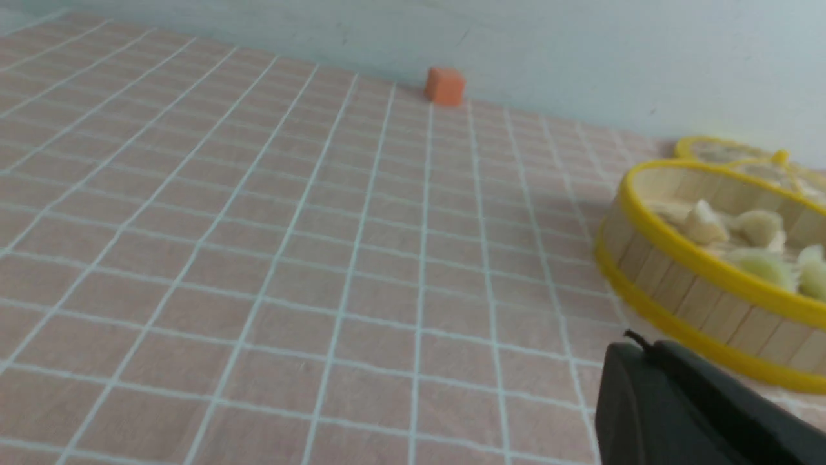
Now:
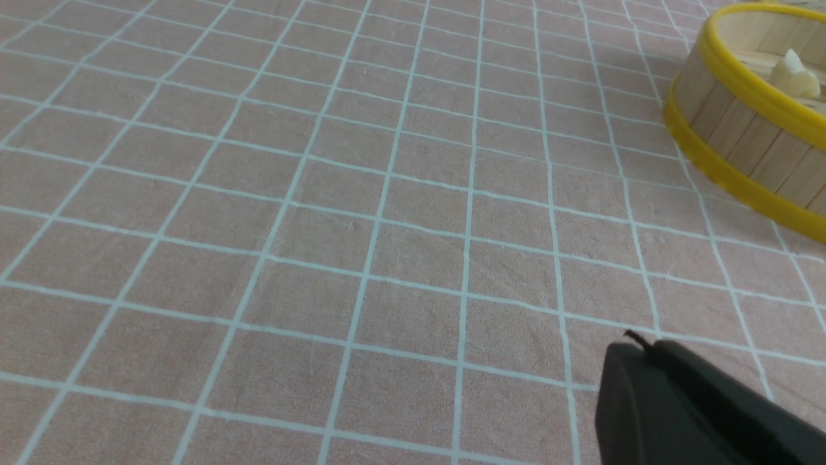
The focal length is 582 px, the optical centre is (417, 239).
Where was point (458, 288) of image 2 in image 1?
[407, 428]
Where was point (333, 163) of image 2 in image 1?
[287, 304]
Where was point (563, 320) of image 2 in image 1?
[509, 459]
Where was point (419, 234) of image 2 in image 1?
[369, 374]
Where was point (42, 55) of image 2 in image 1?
[7, 201]
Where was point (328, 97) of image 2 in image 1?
[283, 240]
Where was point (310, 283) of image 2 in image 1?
[260, 429]
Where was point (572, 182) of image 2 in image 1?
[513, 319]
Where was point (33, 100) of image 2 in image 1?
out of view
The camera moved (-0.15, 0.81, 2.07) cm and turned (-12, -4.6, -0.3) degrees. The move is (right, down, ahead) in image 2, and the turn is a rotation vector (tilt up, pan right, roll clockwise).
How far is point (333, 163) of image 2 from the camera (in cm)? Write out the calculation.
In image 1: (287, 304)
Lens distortion: small
Corrected for the turn = (287, 304) rotated by (12, 4.6, 0.3) degrees = (336, 181)
Disparity in y = 181 - 163 = 18 px
Pixels from centre = 181 - 239 = -58 px
Depth = (focal length · move down - pixels from centre · move ahead) / disparity = (582 · 0.81 - (-58) · 2.07) / 18 = (471.42 - (-120.06)) / 18 = 591.48 / 18 = 32.9 cm
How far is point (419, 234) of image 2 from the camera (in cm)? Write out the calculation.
In image 1: (369, 374)
Lens distortion: small
Corrected for the turn = (369, 374) rotated by (12, 4.6, 0.3) degrees = (416, 249)
Disparity in y = 249 - 234 = 15 px
Pixels from centre = 249 - 239 = 10 px
Depth = (focal length · move down - pixels from centre · move ahead) / disparity = (582 · 0.81 - 10 · 2.07) / 15 = (471.42 - 20.7) / 15 = 450.72 / 15 = 30.0 cm
